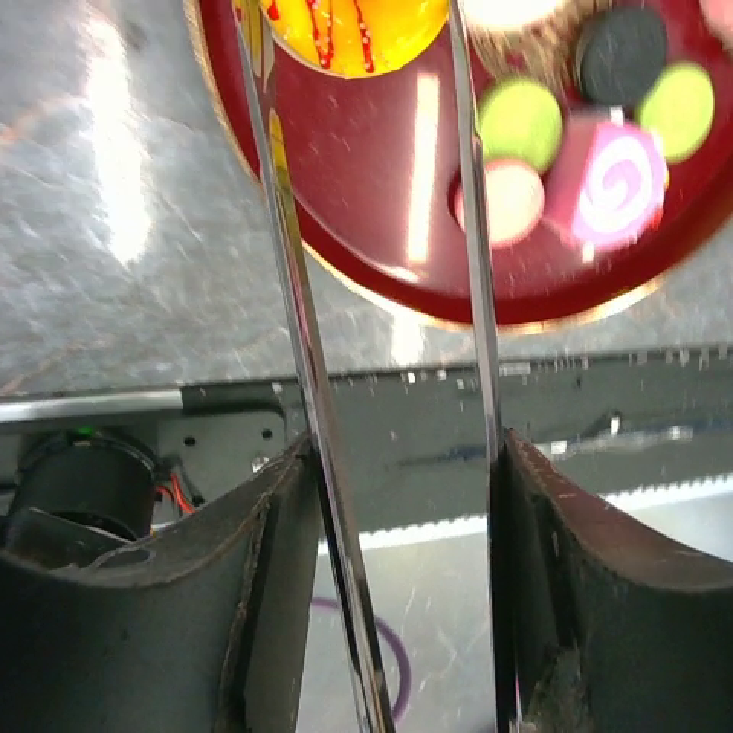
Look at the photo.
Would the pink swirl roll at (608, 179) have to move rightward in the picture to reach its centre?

No

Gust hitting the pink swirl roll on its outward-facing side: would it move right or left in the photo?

Left

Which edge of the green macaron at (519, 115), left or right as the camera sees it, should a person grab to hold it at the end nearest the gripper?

Left

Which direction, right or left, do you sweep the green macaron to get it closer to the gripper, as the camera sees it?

Left

